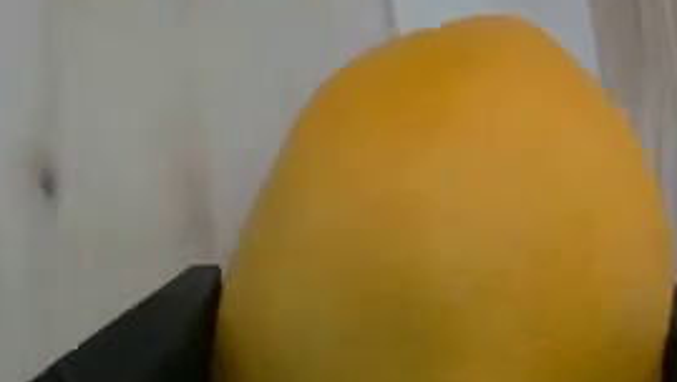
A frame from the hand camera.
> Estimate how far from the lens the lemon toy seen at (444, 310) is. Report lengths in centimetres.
7.9
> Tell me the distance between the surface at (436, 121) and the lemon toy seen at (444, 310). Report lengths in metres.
0.019
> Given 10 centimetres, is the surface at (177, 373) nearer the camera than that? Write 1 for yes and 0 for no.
1
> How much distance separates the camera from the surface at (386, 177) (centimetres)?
8.2
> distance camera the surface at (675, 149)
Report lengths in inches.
7.0
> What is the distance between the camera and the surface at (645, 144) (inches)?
7.0
